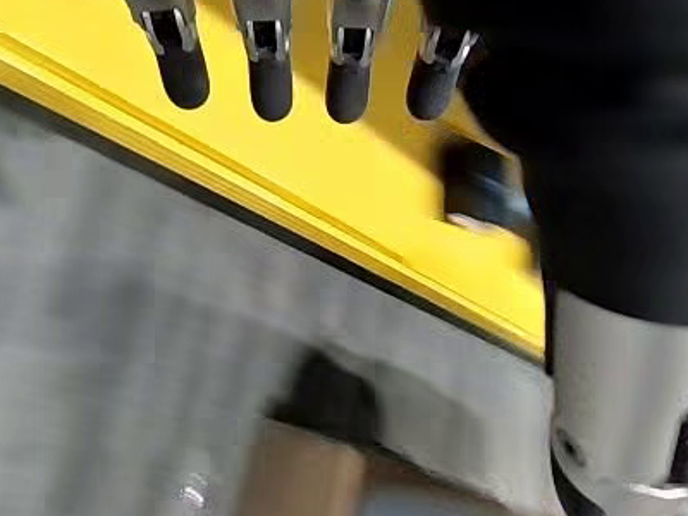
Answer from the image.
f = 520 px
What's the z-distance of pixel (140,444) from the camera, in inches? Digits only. 22.7
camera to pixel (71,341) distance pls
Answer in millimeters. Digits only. 537
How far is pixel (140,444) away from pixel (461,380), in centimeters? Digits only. 60.0
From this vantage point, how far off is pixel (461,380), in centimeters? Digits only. 98.0
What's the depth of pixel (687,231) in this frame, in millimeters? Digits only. 66
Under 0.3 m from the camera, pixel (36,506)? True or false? false
